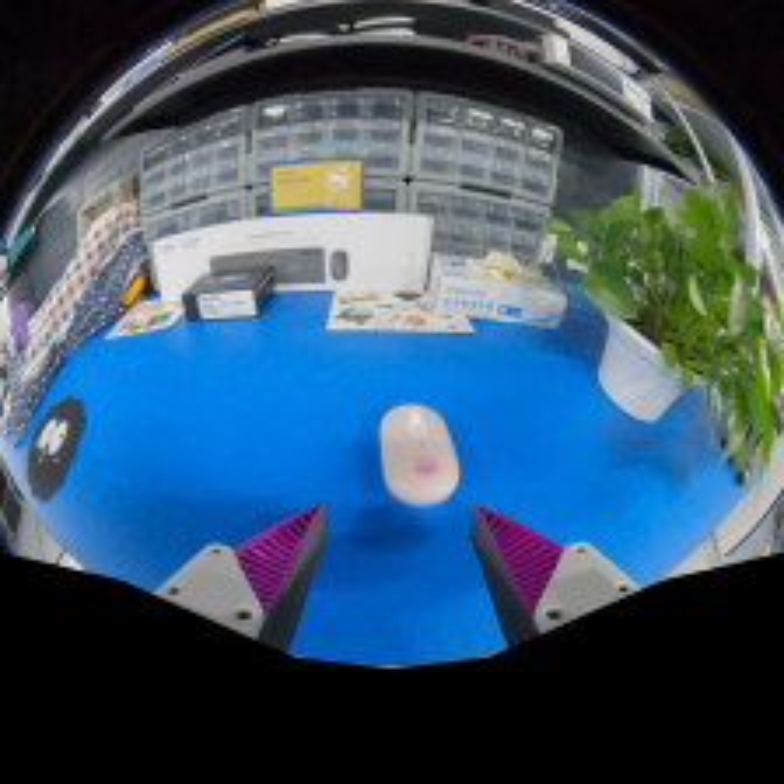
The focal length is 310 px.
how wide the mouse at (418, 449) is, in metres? ~0.054 metres.
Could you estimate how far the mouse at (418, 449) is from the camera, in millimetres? ~232 millimetres.
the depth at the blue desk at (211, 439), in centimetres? ~25.8 centimetres.
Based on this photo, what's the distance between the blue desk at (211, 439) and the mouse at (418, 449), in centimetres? ~19.8 centimetres.
